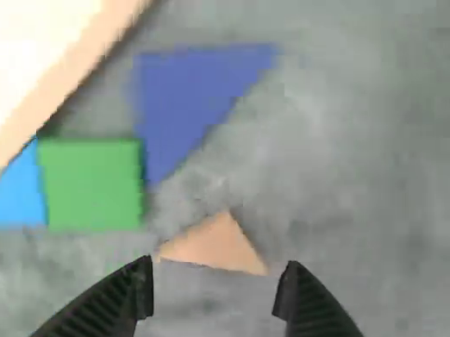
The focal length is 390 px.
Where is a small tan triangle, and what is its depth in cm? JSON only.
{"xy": [213, 246], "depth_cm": 15.7}
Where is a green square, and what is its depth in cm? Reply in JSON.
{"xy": [92, 183], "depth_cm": 14.2}
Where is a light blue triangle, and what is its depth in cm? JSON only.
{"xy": [6, 198], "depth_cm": 14.3}
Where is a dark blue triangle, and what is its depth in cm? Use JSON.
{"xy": [187, 95], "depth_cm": 13.2}
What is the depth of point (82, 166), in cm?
14.0
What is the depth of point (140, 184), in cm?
14.6
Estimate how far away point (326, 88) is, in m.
0.14
